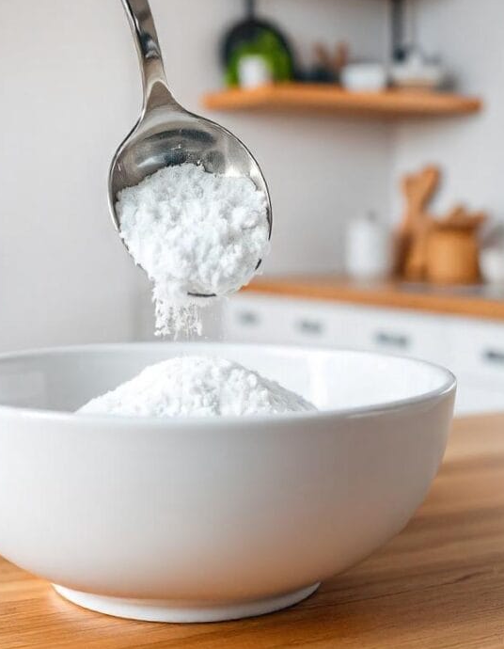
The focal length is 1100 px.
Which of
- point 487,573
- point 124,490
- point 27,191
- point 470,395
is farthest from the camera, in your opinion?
point 27,191

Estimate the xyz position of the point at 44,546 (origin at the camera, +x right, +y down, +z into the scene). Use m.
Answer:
(-0.10, 0.11, 0.55)

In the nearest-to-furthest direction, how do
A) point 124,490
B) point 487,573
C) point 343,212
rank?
point 124,490
point 487,573
point 343,212

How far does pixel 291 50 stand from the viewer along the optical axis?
363 centimetres

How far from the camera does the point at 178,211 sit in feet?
2.64

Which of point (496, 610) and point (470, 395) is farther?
point (470, 395)

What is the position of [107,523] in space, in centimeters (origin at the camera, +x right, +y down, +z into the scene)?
(-7, 10, 53)

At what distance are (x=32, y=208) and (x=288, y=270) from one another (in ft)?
3.05

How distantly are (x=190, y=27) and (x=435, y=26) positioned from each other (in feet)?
2.84

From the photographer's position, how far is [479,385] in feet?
8.50

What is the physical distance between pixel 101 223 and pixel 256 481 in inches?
113

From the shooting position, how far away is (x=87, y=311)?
333 centimetres

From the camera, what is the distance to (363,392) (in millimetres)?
768

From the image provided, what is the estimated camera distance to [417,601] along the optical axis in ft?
2.01

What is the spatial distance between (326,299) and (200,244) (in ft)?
7.30

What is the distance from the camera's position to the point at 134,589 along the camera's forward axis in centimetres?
55

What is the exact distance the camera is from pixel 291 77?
11.4 feet

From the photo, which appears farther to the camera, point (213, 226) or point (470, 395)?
point (470, 395)

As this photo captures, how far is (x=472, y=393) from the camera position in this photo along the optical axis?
8.60 feet

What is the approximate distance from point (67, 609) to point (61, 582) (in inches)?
1.3

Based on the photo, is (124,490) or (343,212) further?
(343,212)

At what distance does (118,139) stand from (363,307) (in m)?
1.01

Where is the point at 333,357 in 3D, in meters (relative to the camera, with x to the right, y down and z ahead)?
(0.06, 0.02, 0.79)
